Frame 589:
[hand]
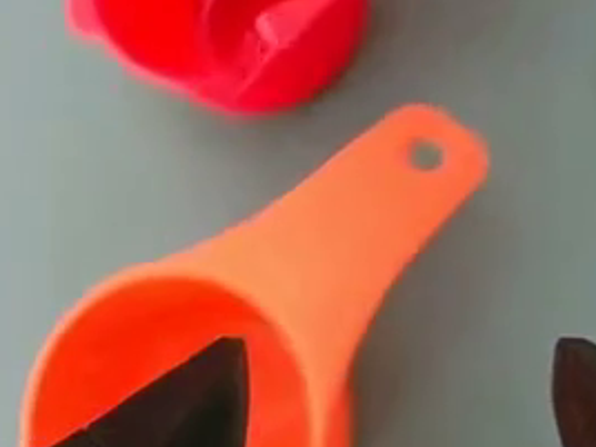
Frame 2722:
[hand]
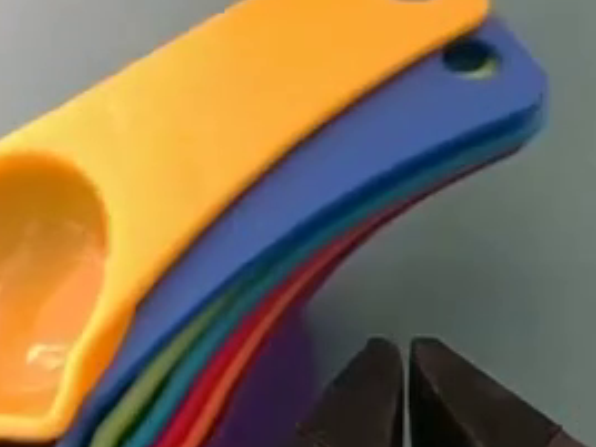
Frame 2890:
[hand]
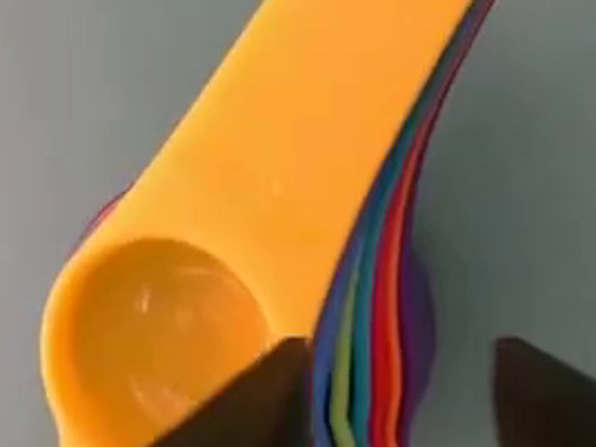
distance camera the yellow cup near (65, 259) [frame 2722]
Approximately 13.0 cm
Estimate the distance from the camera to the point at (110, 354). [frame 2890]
Approximately 13.4 cm
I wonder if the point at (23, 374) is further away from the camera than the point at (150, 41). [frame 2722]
No
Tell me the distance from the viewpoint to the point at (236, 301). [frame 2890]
Approximately 12.7 cm
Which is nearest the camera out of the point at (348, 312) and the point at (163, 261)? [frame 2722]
The point at (163, 261)
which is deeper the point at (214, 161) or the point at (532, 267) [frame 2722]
The point at (532, 267)
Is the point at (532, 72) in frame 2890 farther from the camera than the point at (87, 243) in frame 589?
No
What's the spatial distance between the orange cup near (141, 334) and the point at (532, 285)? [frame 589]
Approximately 9.7 cm
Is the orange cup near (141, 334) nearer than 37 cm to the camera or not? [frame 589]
Yes
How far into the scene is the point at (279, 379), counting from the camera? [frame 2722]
Approximately 16.1 cm
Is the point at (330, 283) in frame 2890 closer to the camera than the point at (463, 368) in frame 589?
Yes
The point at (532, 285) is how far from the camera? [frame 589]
Approximately 17.9 cm
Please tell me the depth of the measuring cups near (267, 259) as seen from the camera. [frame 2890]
Approximately 11.5 cm
